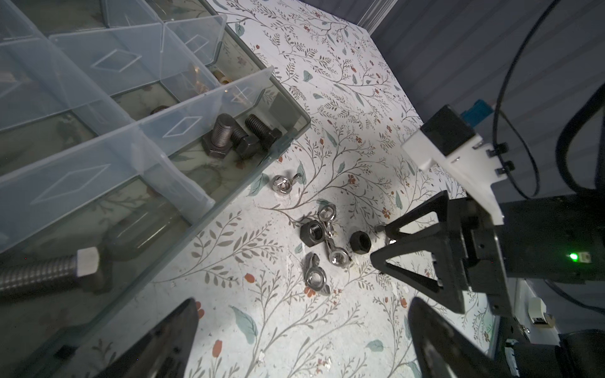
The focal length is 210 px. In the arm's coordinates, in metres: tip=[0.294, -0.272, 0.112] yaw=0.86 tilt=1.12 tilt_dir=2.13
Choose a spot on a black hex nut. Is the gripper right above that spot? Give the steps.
Black hex nut: pixel (360, 242)
Going straight down, the gripper lands at: (237, 318)
Offset right in the picture ≈ 0.139 m
Offset up in the picture ≈ 0.080 m
Picture right, in the arm's axes = (cos(yaw), sin(yaw)) = (cos(0.86), sin(0.86)) = (0.652, 0.758)
Picture up, in the arm's axes = (-sin(yaw), cos(yaw)) = (-0.758, 0.652)
Move = offset right · picture right + offset up · picture up = 0.139 · (0.652, 0.758) + 0.080 · (-0.758, 0.652) = (0.030, 0.158) m
New position = tip + move = (0.294, -0.272) + (0.030, 0.158) = (0.324, -0.114) m
Distance to move = √(0.030² + 0.158²) = 0.161 m
Lined up (within 0.02 m)? 0.161 ≥ 0.02, so no
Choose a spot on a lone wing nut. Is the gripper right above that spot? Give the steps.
Lone wing nut: pixel (281, 183)
Going straight down, the gripper lands at: (237, 318)
Offset right in the picture ≈ 0.024 m
Offset up in the picture ≈ 0.119 m
Picture right, in the arm's axes = (cos(yaw), sin(yaw)) = (cos(0.86), sin(0.86)) = (0.652, 0.758)
Picture up, in the arm's axes = (-sin(yaw), cos(yaw)) = (-0.758, 0.652)
Move = offset right · picture right + offset up · picture up = 0.024 · (0.652, 0.758) + 0.119 · (-0.758, 0.652) = (-0.075, 0.096) m
New position = tip + move = (0.294, -0.272) + (-0.075, 0.096) = (0.219, -0.176) m
Distance to move = √((-0.075)² + 0.096²) = 0.122 m
Lined up (within 0.02 m)? 0.122 ≥ 0.02, so no
